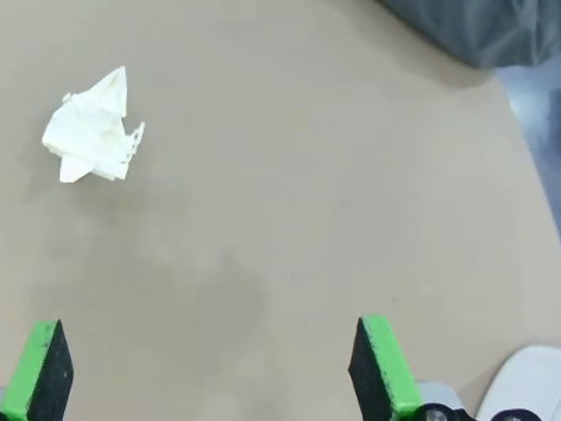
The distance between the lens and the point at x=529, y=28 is 36.9cm.
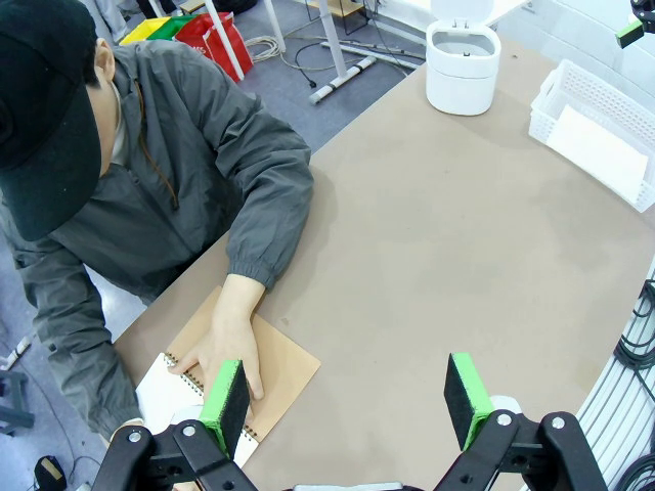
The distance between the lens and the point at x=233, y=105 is 51.7cm.
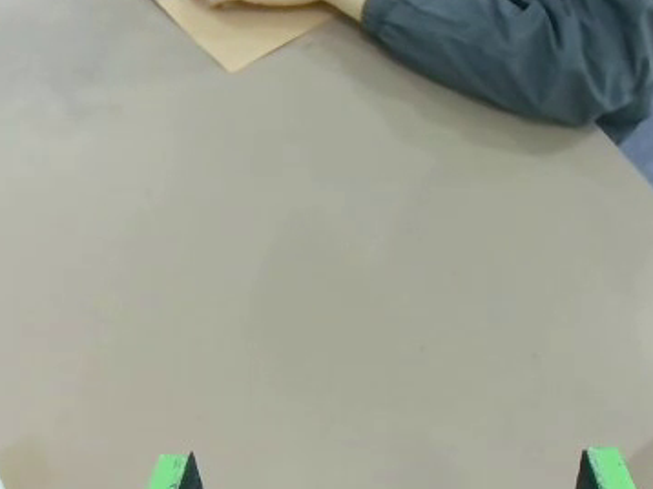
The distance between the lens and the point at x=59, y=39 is 61.8cm.
